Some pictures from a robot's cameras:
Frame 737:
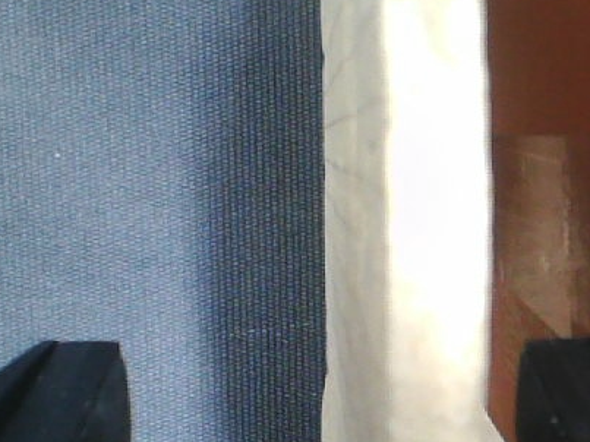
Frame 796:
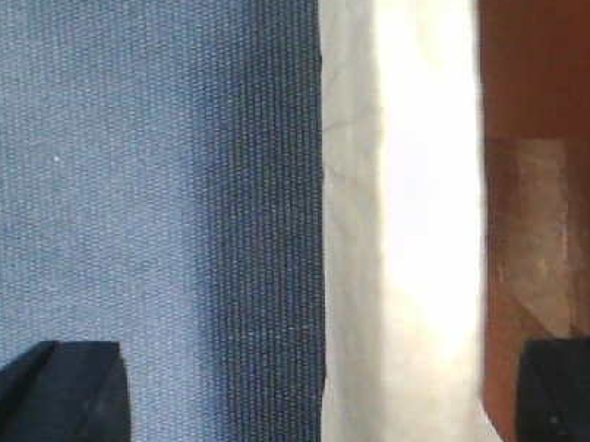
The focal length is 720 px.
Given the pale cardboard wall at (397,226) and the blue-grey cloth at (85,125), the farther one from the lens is the blue-grey cloth.
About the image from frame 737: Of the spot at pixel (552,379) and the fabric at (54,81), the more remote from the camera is the fabric at (54,81).
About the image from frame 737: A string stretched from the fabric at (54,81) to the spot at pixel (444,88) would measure 194 mm.
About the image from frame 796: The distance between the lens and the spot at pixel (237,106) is 237 mm.
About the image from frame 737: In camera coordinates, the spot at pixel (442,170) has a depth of 71 mm.
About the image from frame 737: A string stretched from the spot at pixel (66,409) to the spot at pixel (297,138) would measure 157 mm.
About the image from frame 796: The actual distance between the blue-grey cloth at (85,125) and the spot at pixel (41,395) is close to 151 mm.
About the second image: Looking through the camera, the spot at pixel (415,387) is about 73 mm away.
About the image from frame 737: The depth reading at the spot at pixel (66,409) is 96 mm.
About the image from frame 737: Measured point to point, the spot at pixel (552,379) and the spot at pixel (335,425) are 45 mm apart.
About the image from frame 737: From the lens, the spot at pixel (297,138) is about 242 mm away.
